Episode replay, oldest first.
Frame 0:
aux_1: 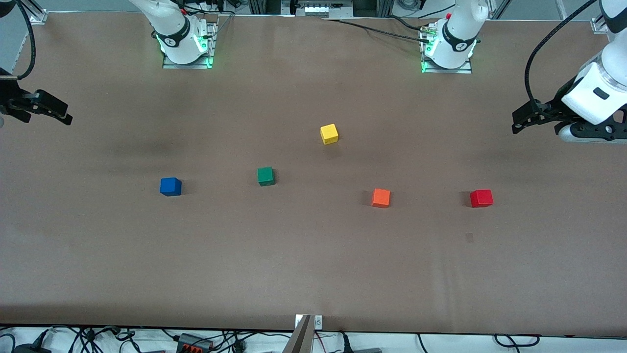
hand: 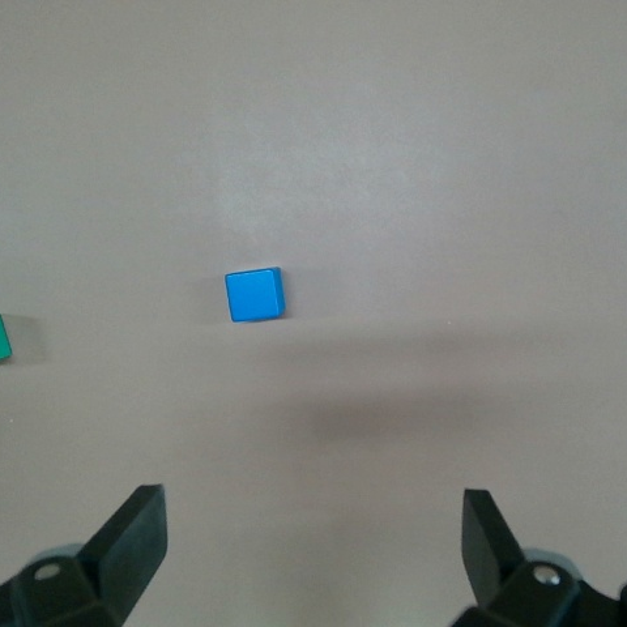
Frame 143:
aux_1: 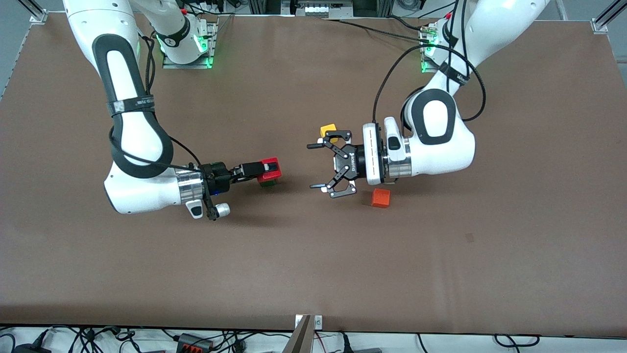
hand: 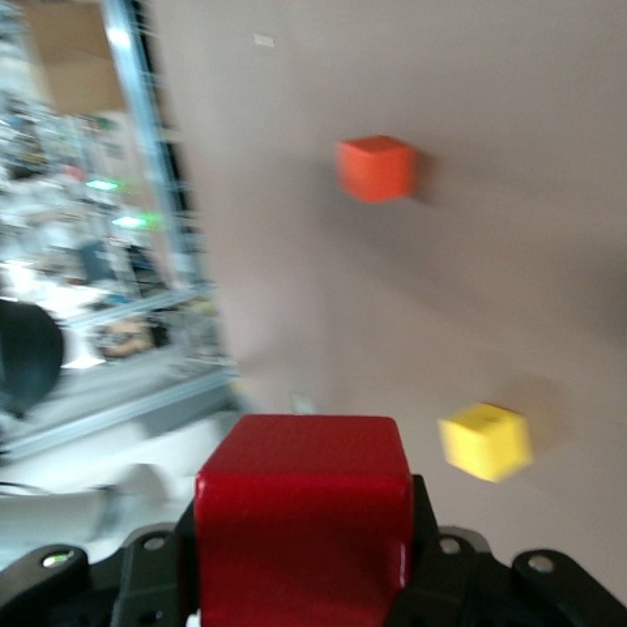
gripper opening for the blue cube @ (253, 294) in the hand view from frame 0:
56 millimetres
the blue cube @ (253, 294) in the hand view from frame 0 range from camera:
515 millimetres
